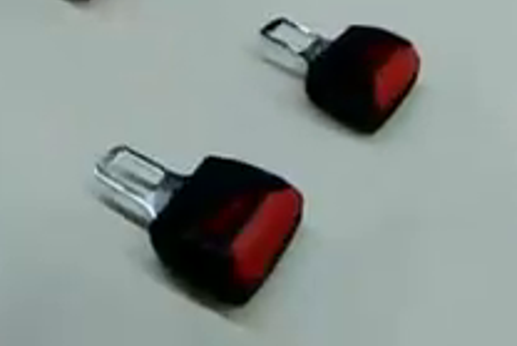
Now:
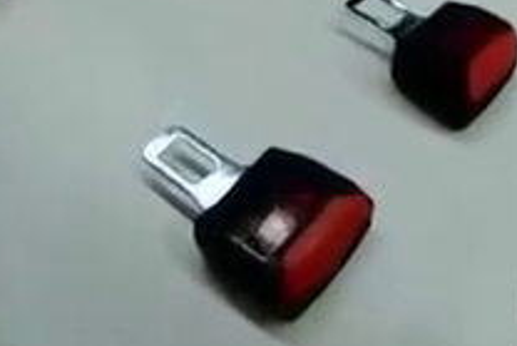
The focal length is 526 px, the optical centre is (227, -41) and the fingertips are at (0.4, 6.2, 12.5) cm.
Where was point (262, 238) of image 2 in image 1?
[211, 231]
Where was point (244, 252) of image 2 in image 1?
[196, 245]
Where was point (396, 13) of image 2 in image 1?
[306, 38]
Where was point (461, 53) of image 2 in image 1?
[367, 69]
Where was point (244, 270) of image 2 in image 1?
[195, 265]
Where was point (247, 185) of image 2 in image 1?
[190, 191]
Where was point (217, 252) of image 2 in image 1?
[170, 251]
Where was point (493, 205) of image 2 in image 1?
[409, 196]
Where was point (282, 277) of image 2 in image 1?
[232, 265]
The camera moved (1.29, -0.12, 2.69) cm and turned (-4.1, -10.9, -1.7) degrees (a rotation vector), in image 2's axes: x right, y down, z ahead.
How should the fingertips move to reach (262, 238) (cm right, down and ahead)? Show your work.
Same point in image 1: (211, 231)
Lens distortion: noticeable, but triangulation still works here
With the camera's turn undone = (211, 231) rotated by (4.1, 10.9, 1.7) degrees = (303, 188)
Parallax in y = 188 − 238 = -50 px
Pixels from centre = 188 − (-41) = 229 px
Depth = (focal length × move down − pixels from centre × move ahead) / parallax = (526 × (-0.12) − 229 × 2.69) / (-50) = (-63.12 − 616.01) / (-50) = -679.13 / (-50) = 13.6 cm
Right of the camera ≈ 1.0 cm
Down from the camera ≈ 8.0 cm
Offset = (right, down, depth) − fingertips = (1.0, 8.0, 13.6) − (0.4, 6.2, 12.5) = (0.6, 1.8, 1.1) cm
Is that point where the fingertips would close? no
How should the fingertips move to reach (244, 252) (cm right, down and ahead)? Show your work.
Same point in image 1: (196, 245)
Lens distortion: noticeable, but triangulation still works here
With the camera's turn undone = (196, 245) rotated by (4.1, 10.9, 1.7) degrees = (288, 200)
Parallax in y = 200 − 252 = -52 px
Pixels from centre = 200 − (-41) = 241 px
Depth = (focal length × move down − pixels from centre × move ahead) / parallax = (526 × (-0.12) − 241 × 2.69) / (-52) = (-63.12 − 648.29) / (-52) = -711.41 / (-52) = 13.7 cm
Right of the camera ≈ 0.5 cm
Down from the camera ≈ 8.6 cm
Offset = (right, down, depth) − fingertips = (0.5, 8.6, 13.7) − (0.4, 6.2, 12.5) = (0.1, 2.4, 1.2) cm
Is that point where the fingertips would close? no
